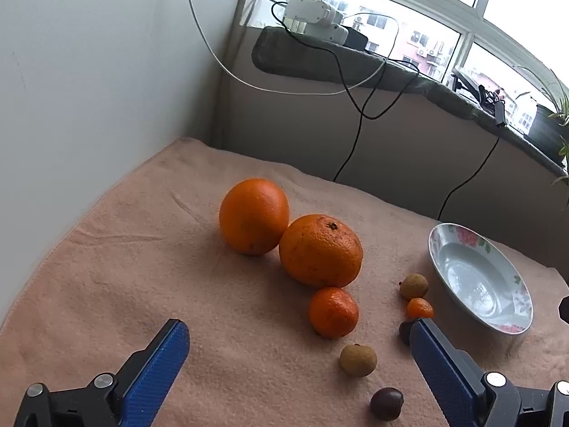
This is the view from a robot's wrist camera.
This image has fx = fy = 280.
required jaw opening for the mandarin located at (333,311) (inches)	1.5
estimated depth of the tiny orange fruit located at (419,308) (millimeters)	239
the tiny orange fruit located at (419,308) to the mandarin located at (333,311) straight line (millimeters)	95
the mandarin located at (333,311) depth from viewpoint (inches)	7.9
